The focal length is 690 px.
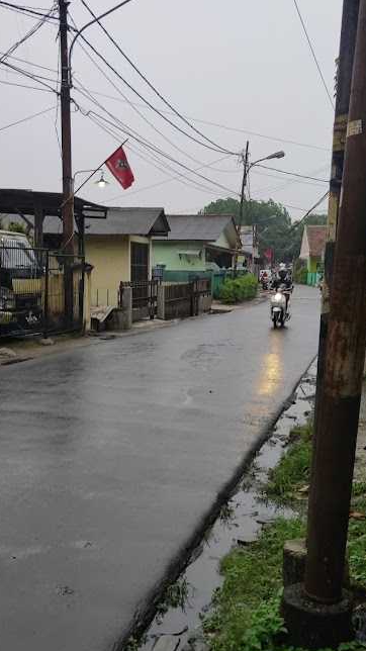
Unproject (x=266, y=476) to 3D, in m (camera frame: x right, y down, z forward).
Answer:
(0.79, 1.44, 6.55)

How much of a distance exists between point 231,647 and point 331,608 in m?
0.53

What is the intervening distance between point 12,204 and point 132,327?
553 cm

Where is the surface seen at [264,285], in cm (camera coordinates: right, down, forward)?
(697, -342, 5966)

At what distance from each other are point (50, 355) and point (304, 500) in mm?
9578

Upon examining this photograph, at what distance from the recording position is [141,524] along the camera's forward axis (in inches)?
193

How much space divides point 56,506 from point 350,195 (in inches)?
135

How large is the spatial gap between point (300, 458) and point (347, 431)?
3.75 meters

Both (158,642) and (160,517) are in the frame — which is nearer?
(158,642)

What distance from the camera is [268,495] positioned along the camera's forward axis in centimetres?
594

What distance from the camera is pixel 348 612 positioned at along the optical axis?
3057 millimetres

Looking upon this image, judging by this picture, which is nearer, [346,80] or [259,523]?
[346,80]

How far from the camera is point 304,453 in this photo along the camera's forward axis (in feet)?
22.1

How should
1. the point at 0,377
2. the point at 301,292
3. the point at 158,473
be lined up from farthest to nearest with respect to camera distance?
1. the point at 301,292
2. the point at 0,377
3. the point at 158,473

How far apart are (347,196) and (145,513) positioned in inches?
124

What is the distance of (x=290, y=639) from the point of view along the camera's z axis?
3094 mm

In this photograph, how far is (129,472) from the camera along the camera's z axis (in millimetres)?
6134

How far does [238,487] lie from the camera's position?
6.15 meters

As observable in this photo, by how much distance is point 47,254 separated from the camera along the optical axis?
16405 mm

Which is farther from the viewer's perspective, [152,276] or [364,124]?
[152,276]

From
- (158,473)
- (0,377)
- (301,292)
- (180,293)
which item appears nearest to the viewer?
(158,473)

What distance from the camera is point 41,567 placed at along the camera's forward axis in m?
4.11

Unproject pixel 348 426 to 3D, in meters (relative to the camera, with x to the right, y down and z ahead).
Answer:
(0.70, 0.43, 2.96)
